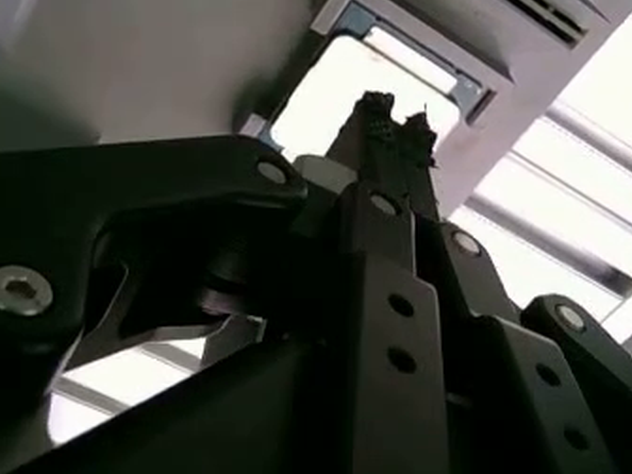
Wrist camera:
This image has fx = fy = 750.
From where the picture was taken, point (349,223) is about 4.5 inches away.
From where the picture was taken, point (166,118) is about 8.9 inches away.
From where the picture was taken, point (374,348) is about 3.3 inches away.
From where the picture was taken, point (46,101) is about 8.8 inches away.
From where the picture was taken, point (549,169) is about 9.6 inches away.
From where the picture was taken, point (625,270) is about 10.5 inches away.
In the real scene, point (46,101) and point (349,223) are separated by 5.7 inches, point to point.
